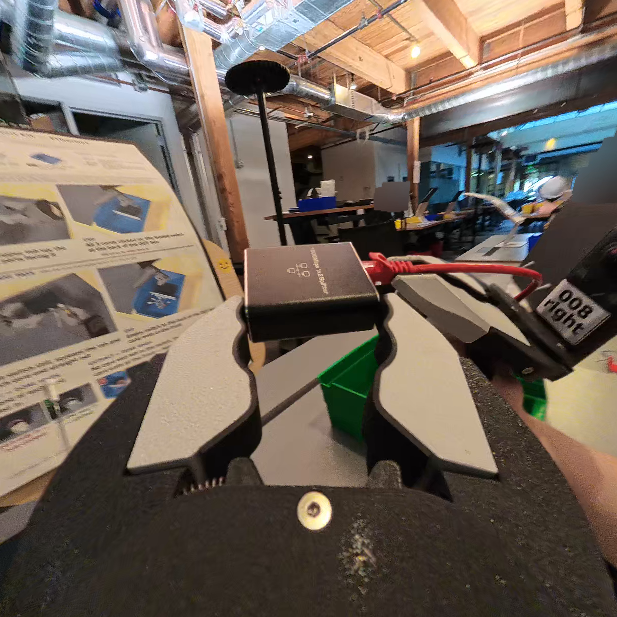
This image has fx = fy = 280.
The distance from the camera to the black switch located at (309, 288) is 120 mm.
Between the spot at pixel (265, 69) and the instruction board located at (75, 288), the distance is 1945 mm.
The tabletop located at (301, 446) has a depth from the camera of 455 mm.
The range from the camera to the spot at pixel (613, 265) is 170 mm.
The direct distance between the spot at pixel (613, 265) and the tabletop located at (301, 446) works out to 434 mm.
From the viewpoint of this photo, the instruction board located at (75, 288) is 331 mm away.
